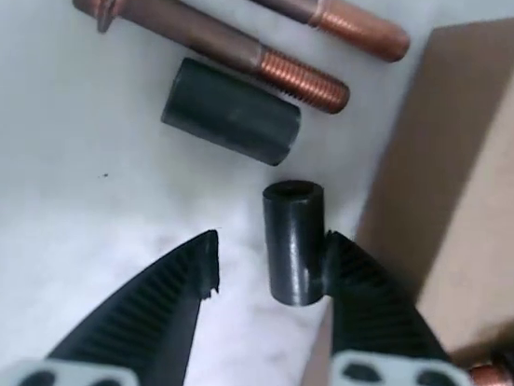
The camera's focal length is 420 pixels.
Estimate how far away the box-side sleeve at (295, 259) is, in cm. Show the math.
True size ≈ 4.3 cm
Endpoints: (292, 180), (298, 305)
Apparent size = √((298 − 292)² + (305 − 180)²) = 125 px
Distance from the camera = focal length × true size ÷ apparent size = 420 × 4.3 ÷ 125 = 14.4 cm
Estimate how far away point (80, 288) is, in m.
0.149
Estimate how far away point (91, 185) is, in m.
0.138
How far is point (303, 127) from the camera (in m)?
0.142
